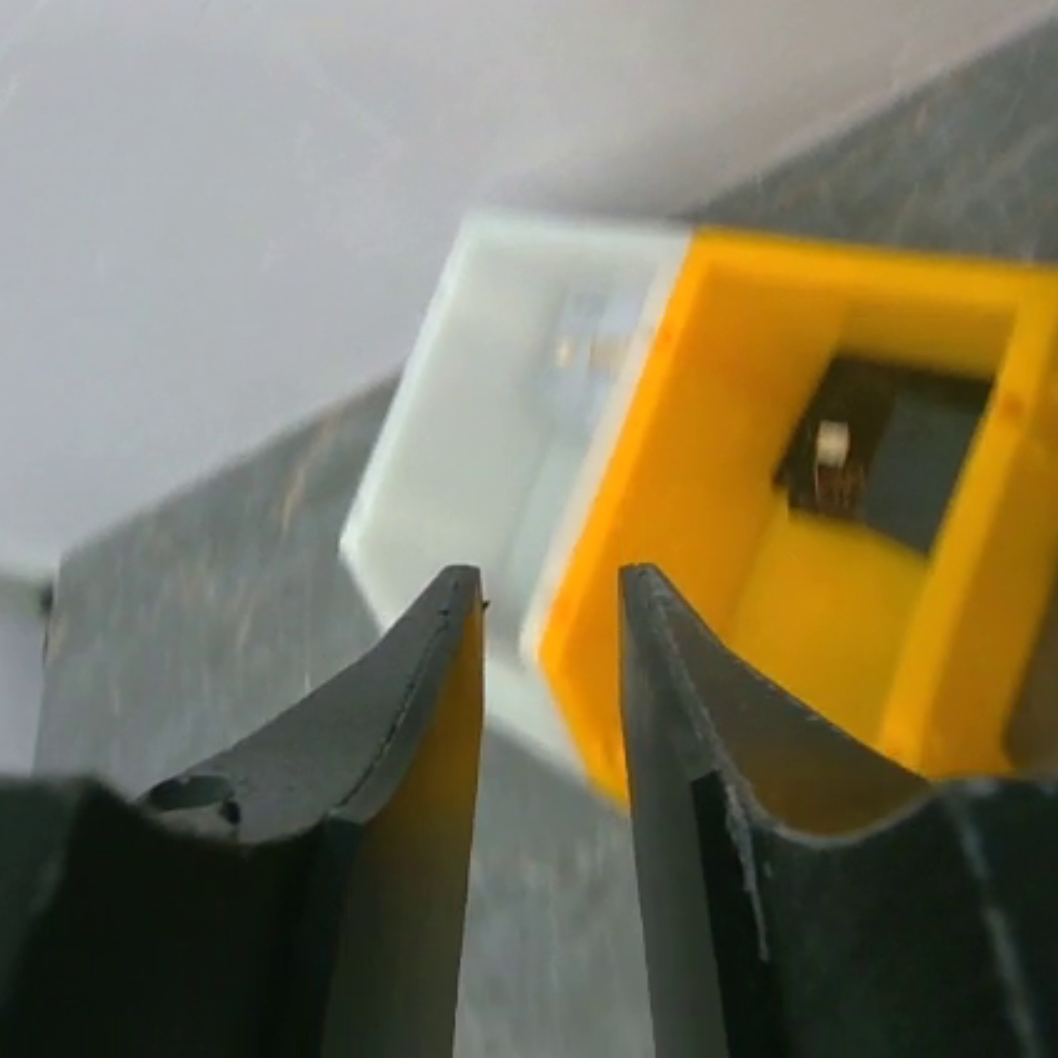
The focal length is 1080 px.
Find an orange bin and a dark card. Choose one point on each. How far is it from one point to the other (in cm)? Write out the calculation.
Orange bin: at (831, 584), depth ≈ 35.6 cm
Dark card: at (881, 446), depth ≈ 35.1 cm
Gap across the image ≈ 4.8 cm
Depth gap = 35.6 - 35.1 = 0.5 cm
Straight-line distance = sqrt(gap across the image^2 + depth gap^2) = sqrt(4.8^2 + 0.5^2) = 4.8 cm
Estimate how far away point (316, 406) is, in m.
0.597
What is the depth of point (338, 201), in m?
0.443
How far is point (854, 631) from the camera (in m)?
0.346
